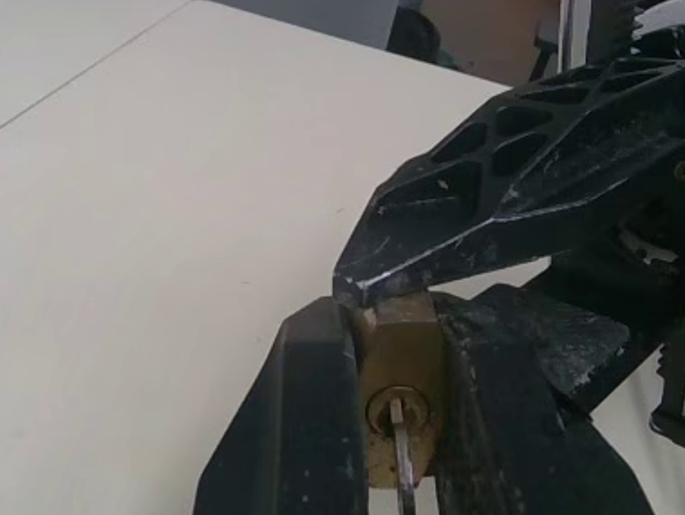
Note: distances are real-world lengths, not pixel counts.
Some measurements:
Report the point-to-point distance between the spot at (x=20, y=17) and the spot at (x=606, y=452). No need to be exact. about 0.51 m
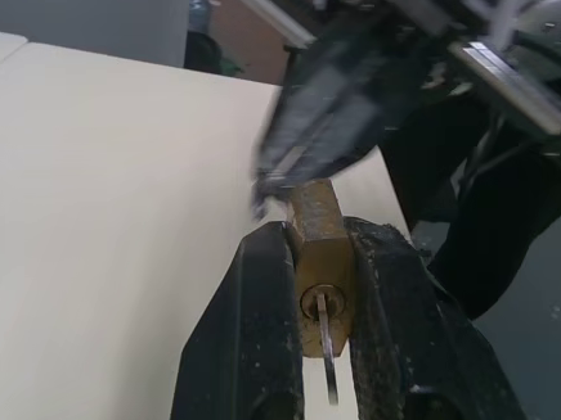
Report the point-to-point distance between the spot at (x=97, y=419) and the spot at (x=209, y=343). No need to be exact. about 0.19 m
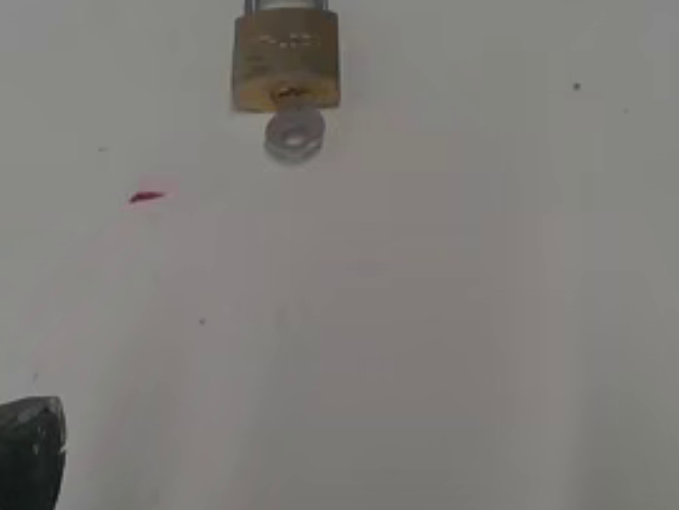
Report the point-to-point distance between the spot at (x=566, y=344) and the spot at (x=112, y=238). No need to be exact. about 0.09 m
